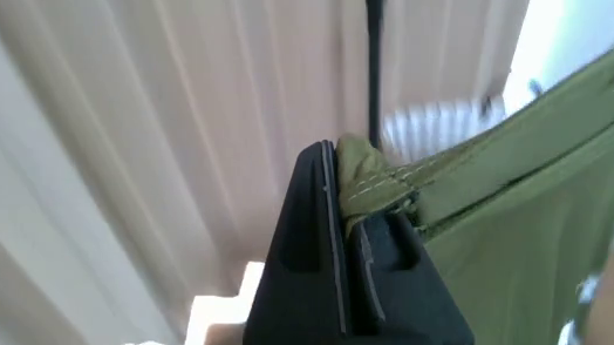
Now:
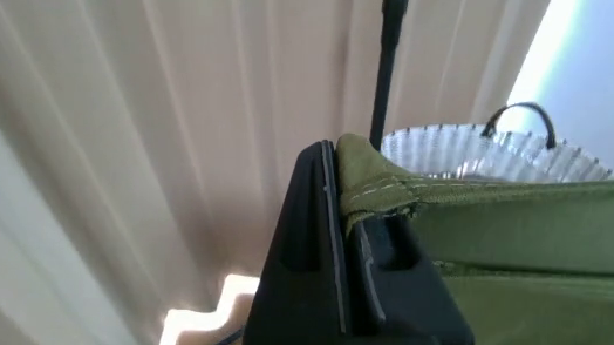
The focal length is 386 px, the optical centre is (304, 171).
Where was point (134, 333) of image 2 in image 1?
[166, 318]
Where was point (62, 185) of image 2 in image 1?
[95, 174]
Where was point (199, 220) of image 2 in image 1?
[218, 207]
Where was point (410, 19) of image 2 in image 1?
[399, 7]
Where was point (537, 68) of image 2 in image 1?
[532, 48]
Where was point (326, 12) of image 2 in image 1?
[319, 6]
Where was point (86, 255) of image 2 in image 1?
[118, 236]
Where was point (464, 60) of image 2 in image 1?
[457, 44]
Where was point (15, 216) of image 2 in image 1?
[58, 199]
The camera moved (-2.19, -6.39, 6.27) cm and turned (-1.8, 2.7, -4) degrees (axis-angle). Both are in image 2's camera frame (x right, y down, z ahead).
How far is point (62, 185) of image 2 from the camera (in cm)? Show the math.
Match in image 1: (95, 174)
Lens distortion: small
Without the rotation = (95, 174) rotated by (1.8, -2.7, 4) degrees = (71, 146)
Shift in y = 146 - 185 = -39 px
Pixels from centre = 146 - 171 = -25 px
Depth = (focal length · move down - pixels from centre · move ahead) / shift = (386 · (-6.39) - (-25) · 6.27) / (-39) = (-2466.54 - (-156.75)) / (-39) = -2309.79 / (-39) = 59.2 cm
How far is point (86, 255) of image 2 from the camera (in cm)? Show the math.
Match in image 1: (118, 236)
Lens distortion: small
Without the rotation = (118, 236) rotated by (1.8, -2.7, 4) degrees = (92, 211)
Shift in y = 211 - 255 = -44 px
Pixels from centre = 211 - 171 = 40 px
Depth = (focal length · move down - pixels from centre · move ahead) / shift = (386 · (-6.39) - 40 · 6.27) / (-44) = (-2466.54 - 250.8) / (-44) = -2717.34 / (-44) = 61.8 cm
